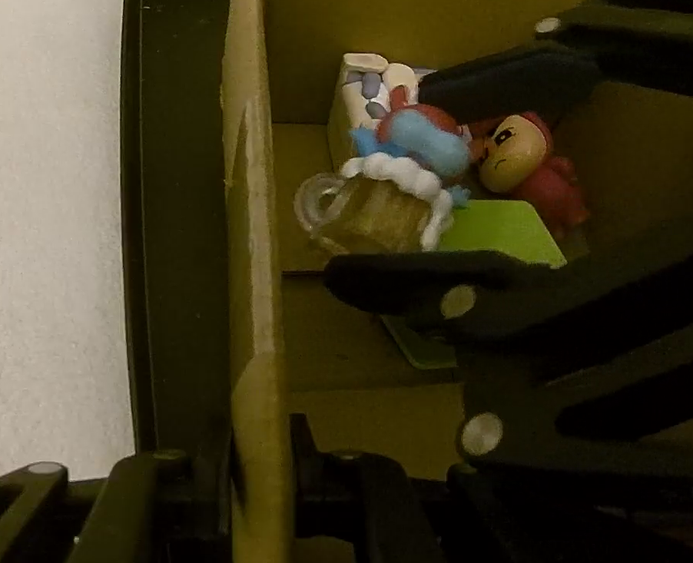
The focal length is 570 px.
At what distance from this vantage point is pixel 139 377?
6.70 inches

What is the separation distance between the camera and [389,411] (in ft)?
0.61

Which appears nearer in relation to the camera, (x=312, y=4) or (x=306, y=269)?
(x=312, y=4)

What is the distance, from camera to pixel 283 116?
207 mm

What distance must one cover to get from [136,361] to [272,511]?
0.10m

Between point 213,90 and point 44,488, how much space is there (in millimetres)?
189

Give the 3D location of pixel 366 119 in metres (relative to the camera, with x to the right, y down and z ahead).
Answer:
(0.007, -0.052, 0.180)

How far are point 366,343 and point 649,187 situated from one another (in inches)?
4.69

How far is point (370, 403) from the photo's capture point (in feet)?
0.61

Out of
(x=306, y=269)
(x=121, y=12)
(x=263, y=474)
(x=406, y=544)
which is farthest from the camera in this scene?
(x=121, y=12)

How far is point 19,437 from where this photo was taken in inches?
6.36

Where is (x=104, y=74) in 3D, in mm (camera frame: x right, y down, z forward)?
(-102, -90, 220)

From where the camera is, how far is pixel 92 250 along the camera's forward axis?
191 mm

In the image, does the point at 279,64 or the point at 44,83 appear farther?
the point at 44,83

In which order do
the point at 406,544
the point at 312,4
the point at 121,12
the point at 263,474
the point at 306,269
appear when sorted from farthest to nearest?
1. the point at 121,12
2. the point at 306,269
3. the point at 312,4
4. the point at 263,474
5. the point at 406,544

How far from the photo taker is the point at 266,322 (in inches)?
3.89

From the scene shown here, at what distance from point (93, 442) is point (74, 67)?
16.0 centimetres

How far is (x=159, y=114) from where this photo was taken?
0.717ft

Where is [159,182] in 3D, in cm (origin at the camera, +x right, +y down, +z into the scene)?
(-7.0, -3.8, 20.8)

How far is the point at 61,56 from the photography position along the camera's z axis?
0.22 m

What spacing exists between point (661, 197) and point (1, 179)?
0.25 meters

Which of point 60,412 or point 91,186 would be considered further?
point 91,186

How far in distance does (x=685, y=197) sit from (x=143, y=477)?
185 millimetres
